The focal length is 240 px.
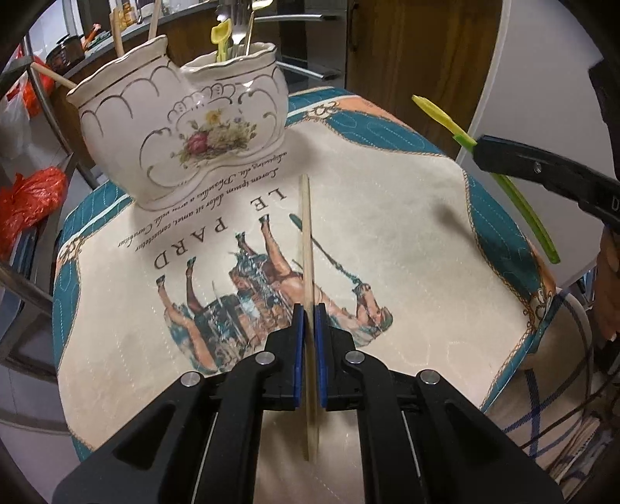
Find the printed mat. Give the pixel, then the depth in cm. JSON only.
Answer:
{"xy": [406, 232], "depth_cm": 15.4}

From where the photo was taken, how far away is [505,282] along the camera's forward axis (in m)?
0.130

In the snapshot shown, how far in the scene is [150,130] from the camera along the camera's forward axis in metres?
0.114

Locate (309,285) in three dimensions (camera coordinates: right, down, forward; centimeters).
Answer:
(0.1, 1.8, 13.8)

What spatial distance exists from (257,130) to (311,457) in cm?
21.8

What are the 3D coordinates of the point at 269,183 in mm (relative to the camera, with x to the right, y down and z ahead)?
(-30, -57, 184)

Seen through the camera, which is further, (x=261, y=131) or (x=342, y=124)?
(x=342, y=124)

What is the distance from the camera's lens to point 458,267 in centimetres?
13.9

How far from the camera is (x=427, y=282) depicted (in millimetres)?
135

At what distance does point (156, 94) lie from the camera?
10.3cm

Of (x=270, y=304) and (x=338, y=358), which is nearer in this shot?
(x=338, y=358)

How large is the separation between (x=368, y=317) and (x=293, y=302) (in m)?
0.043

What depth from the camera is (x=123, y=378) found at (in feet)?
0.344

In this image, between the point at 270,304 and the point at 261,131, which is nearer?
the point at 270,304

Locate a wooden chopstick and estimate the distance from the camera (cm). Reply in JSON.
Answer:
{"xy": [306, 232], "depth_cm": 15.8}

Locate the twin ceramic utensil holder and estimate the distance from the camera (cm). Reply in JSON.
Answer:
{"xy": [182, 128], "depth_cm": 13.3}

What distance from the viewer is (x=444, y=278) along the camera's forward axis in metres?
0.136

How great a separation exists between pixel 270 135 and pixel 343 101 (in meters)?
0.140

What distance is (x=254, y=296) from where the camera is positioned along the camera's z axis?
0.444 ft

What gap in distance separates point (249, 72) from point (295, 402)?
190mm
